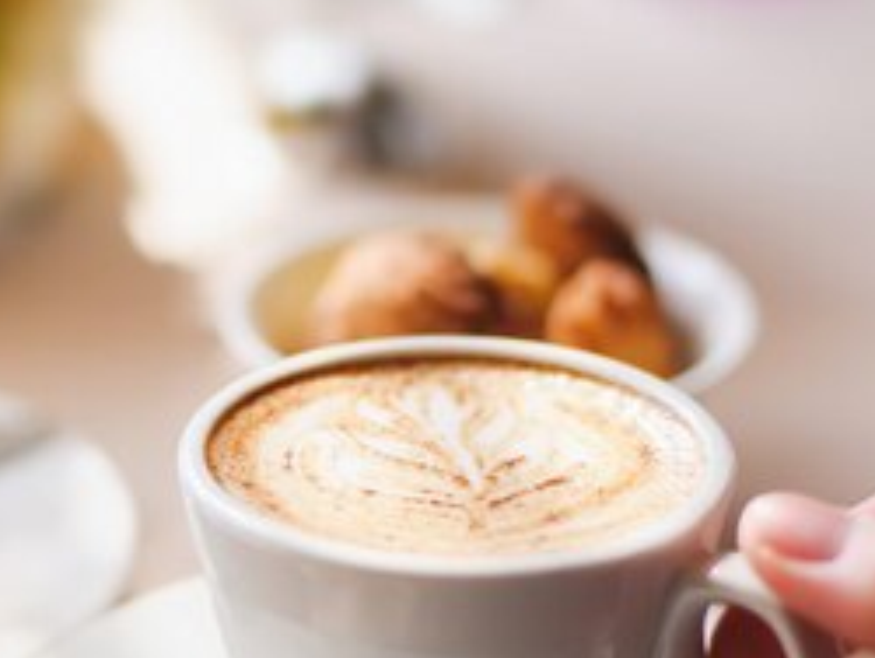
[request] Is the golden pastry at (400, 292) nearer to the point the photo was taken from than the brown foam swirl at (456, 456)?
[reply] No.
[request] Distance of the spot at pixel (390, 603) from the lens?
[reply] It's about 59.1cm away.
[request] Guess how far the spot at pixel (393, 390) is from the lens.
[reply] 66.1cm from the camera.
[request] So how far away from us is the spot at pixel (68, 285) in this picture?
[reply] Roughly 88.8cm from the viewpoint.
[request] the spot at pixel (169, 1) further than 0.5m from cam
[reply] Yes.
